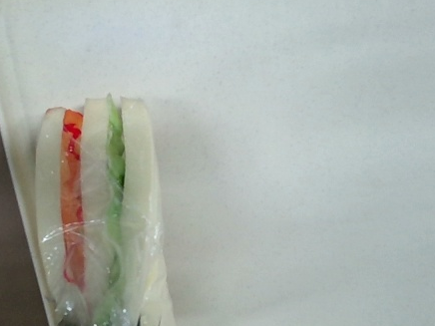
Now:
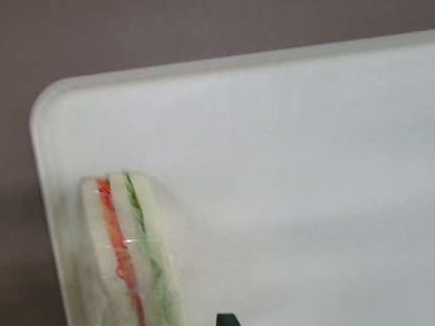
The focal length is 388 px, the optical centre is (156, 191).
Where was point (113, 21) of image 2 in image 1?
out of view
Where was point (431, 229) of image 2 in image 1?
out of view
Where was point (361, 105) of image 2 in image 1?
out of view
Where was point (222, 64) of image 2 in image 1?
out of view
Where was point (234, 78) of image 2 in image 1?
out of view
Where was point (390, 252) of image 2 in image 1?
out of view
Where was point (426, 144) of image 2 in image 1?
out of view
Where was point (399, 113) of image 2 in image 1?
out of view
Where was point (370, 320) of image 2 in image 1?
out of view
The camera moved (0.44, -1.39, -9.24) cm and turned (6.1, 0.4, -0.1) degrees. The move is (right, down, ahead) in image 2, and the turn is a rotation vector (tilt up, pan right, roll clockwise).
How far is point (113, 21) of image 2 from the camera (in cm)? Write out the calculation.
Same point in image 1: out of view, so can't triangulate
Estimated depth: about 28.1 cm
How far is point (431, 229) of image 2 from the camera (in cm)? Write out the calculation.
Same point in image 1: out of view, so can't triangulate
Estimated depth: about 31.7 cm
